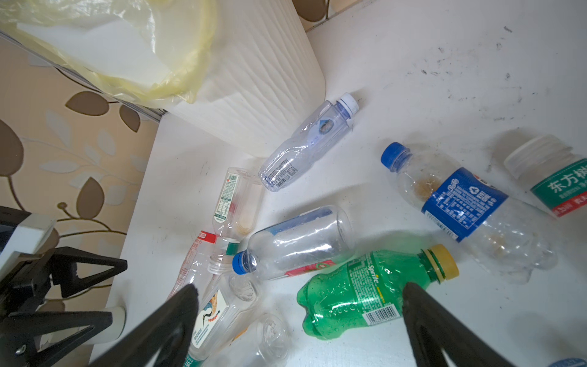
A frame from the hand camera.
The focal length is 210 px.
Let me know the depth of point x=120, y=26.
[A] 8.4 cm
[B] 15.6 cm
B
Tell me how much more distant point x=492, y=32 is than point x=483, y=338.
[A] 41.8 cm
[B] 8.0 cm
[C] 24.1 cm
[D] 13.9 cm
B
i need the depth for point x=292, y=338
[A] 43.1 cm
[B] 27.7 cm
B
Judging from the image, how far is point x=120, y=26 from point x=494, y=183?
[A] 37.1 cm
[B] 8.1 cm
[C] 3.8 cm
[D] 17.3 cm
A
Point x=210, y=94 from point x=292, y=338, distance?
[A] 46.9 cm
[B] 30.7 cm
B
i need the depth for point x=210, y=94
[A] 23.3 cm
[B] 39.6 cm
A
